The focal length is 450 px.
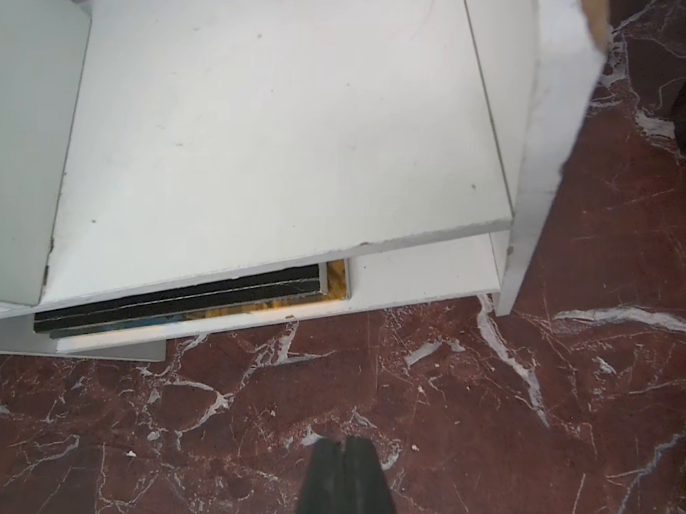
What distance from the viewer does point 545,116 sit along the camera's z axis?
0.083 m

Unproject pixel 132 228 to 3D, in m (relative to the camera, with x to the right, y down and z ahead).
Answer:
(-0.085, -0.012, 0.182)

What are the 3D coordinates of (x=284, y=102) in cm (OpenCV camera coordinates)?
(-2.3, -5.8, 17.3)

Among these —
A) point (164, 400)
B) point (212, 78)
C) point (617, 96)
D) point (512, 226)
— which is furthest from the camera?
point (164, 400)

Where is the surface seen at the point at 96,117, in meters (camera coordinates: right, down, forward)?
(-0.114, -0.061, 0.202)

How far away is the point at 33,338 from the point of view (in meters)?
0.323

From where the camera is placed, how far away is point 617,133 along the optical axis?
0.373 metres

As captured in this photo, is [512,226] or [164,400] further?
[164,400]

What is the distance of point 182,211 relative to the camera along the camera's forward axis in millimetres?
177

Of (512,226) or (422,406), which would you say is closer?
(512,226)

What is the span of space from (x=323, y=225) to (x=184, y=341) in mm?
339

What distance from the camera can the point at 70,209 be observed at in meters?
0.194

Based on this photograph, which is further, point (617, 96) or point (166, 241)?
point (617, 96)

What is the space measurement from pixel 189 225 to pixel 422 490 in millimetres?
284

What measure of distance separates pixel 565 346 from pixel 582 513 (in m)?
0.104

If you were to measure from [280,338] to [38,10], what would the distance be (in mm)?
298

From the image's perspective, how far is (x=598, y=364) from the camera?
344 mm

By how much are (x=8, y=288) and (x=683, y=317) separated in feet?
1.354

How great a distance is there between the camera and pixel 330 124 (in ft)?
0.542

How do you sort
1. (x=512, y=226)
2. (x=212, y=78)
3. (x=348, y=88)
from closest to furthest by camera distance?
(x=512, y=226)
(x=348, y=88)
(x=212, y=78)

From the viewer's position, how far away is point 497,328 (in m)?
0.370

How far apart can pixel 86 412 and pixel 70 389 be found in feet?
0.108

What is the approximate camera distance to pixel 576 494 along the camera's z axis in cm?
33.3
